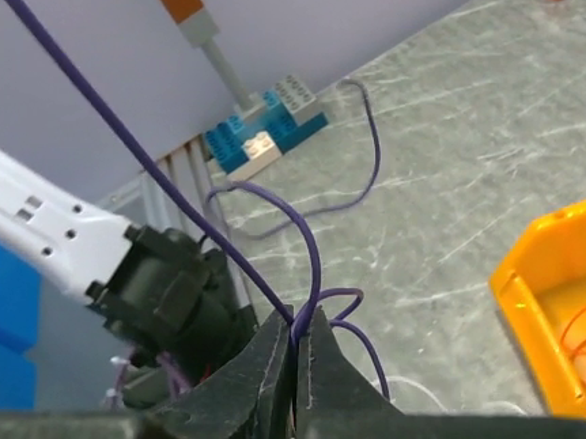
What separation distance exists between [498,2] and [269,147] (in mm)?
309

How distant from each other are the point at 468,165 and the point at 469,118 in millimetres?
60

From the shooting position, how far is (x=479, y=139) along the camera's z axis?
0.51 metres

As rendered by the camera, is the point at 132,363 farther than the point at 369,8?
No

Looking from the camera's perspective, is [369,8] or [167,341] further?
[369,8]

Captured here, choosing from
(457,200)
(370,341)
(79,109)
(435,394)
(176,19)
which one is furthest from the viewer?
(79,109)

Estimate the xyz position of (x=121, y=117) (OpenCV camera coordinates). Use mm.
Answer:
(-203, -120, 652)

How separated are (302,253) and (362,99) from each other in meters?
0.20

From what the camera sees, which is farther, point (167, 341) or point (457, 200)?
point (457, 200)

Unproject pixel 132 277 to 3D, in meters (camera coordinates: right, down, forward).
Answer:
(-0.113, 0.042, 0.381)

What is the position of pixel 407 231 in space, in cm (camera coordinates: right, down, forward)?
(10.3, 1.1, 47.9)

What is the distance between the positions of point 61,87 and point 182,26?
0.578ft

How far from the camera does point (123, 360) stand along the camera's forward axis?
52.4 cm

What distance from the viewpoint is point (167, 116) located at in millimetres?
667

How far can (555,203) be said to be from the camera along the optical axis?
43.0 cm

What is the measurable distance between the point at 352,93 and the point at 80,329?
40.4 cm

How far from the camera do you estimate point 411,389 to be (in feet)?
1.29

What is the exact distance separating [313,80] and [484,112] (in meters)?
0.24

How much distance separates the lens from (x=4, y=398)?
20.34 inches

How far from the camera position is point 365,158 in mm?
556

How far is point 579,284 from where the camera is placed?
378 millimetres

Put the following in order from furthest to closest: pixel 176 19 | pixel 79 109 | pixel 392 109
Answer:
pixel 79 109 → pixel 392 109 → pixel 176 19

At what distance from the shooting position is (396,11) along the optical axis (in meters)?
0.66
